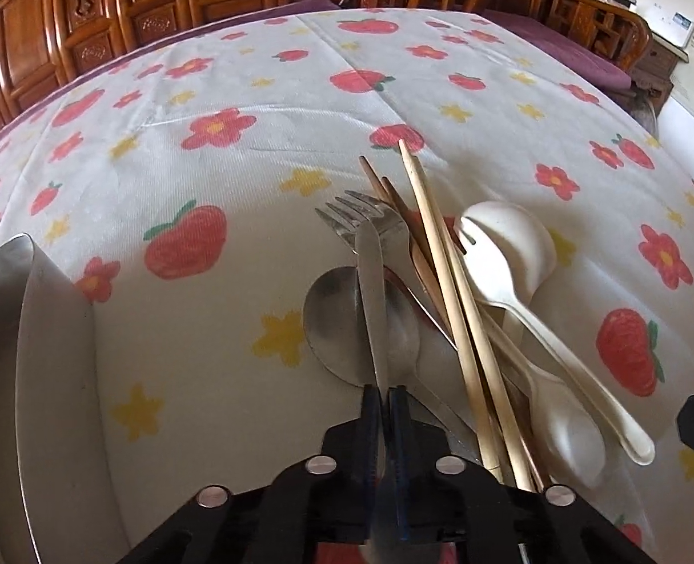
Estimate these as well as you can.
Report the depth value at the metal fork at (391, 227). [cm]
Around 15.2 cm
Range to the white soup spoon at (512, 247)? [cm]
Around 13.5 cm
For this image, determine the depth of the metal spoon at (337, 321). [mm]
Around 133 mm
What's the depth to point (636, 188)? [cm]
Around 20.7 cm
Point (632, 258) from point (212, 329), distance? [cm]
Around 24.0 cm
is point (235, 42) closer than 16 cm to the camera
No
